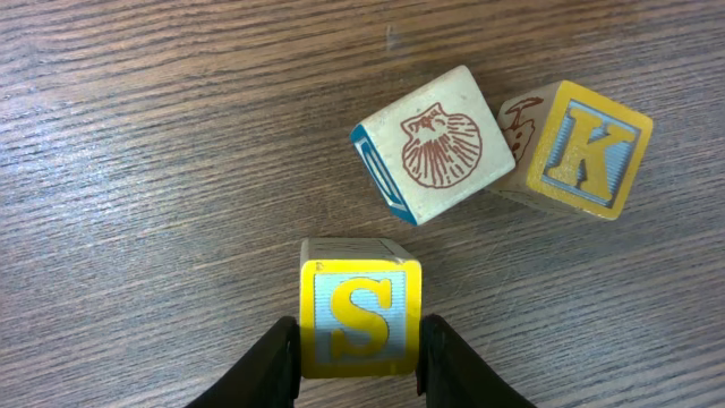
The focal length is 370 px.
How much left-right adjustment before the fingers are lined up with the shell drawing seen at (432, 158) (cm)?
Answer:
Just about 1.8 cm right.
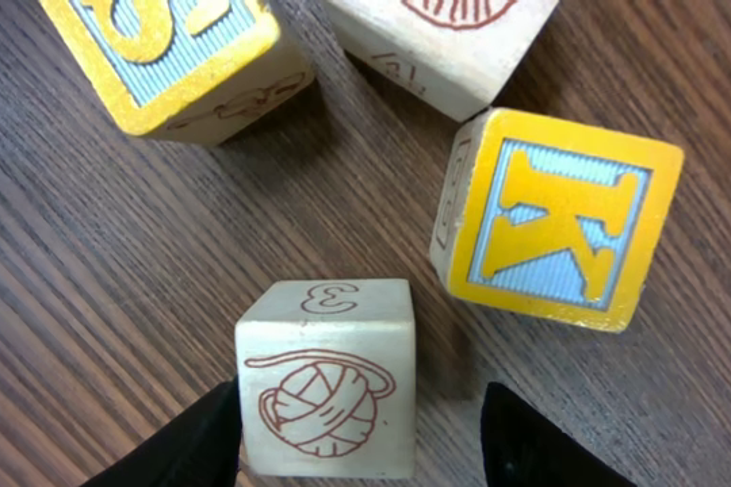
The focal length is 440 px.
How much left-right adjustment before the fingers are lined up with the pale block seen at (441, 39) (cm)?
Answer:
Just about 1.2 cm right.
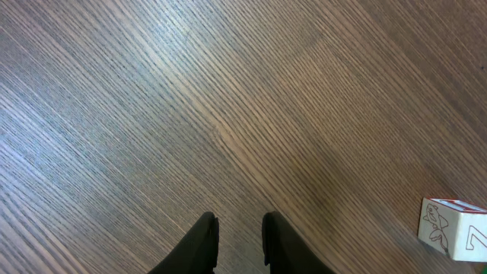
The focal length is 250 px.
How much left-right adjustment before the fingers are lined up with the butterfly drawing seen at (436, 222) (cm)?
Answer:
Just about 12.8 cm right.
